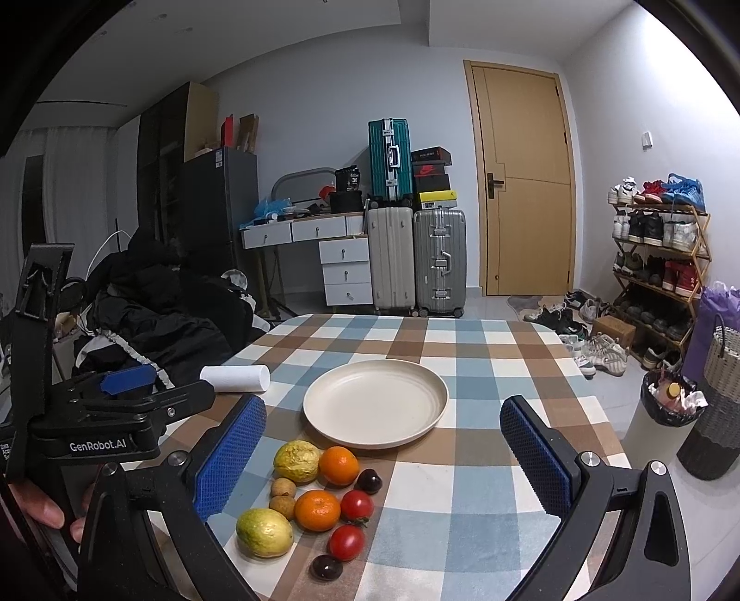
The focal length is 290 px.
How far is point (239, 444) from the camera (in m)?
0.09
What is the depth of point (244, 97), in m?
1.90
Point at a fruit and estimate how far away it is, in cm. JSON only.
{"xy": [339, 465], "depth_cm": 25.1}
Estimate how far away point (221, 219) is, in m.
1.84
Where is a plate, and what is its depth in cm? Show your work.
Location: (376, 402)
Edge pixels: (302, 407), (447, 402)
Span in the image = sqrt((447 - 302)^2 + (407 - 402)^2) = 145 px
Real span: about 19.5 cm
Distance = focal length * real span / span in the image = 290 * 19.5 / 145 = 39.0 cm
